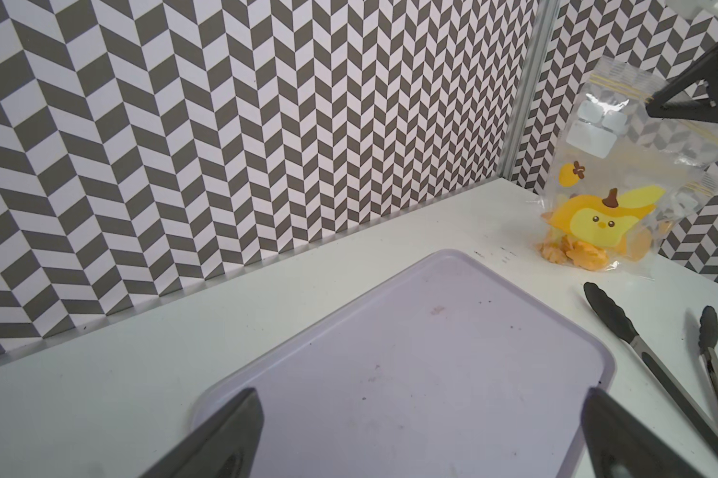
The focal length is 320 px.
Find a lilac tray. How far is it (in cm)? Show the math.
Location: (434, 383)
Edges: (246, 366), (614, 366)
Size in pixels = 614 − 246 = 368 px
Actual size ≈ 41.4 cm
Distance = focal length × actual size / size in pixels = 320 × 41.4 / 368 = 36.0 cm
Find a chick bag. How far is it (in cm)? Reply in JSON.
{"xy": [629, 178], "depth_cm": 44.7}
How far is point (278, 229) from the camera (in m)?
0.497
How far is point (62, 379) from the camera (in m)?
0.305
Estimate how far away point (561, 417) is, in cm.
32.5
